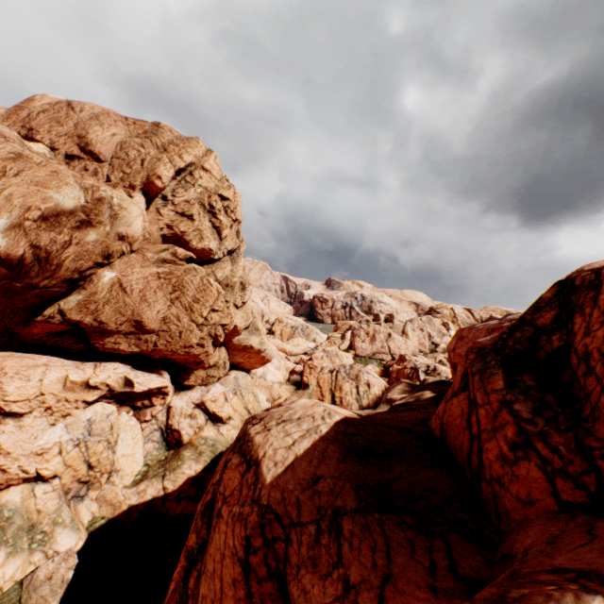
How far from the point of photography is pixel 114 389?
2467cm

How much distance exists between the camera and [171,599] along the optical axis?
13945 millimetres

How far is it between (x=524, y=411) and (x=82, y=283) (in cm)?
2723

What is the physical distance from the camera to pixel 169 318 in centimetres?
2583

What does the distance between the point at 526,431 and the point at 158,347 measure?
25900mm

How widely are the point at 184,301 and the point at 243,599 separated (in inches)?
848

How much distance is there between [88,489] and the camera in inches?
904

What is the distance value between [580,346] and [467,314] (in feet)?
223

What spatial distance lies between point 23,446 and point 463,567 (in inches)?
972

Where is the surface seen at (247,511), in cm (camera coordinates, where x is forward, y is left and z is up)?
(1064, 191, -737)

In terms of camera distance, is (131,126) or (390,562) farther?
(131,126)

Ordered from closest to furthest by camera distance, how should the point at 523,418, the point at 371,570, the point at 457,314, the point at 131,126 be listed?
the point at 371,570, the point at 523,418, the point at 131,126, the point at 457,314

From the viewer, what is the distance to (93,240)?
21.8 meters

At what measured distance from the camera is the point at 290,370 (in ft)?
159

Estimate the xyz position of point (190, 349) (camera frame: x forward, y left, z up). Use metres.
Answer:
(29.58, 10.95, -4.67)

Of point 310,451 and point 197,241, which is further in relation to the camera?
point 197,241

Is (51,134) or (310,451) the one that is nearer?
(310,451)

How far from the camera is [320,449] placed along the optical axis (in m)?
11.5

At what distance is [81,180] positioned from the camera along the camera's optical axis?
20.2 m

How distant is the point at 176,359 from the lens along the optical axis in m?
31.2

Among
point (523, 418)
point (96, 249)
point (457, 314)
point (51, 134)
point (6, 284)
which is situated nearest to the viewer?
point (523, 418)

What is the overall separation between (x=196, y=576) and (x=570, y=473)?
14.0 meters

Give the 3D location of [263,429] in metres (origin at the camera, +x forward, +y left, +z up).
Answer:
(13.70, 1.73, -5.80)
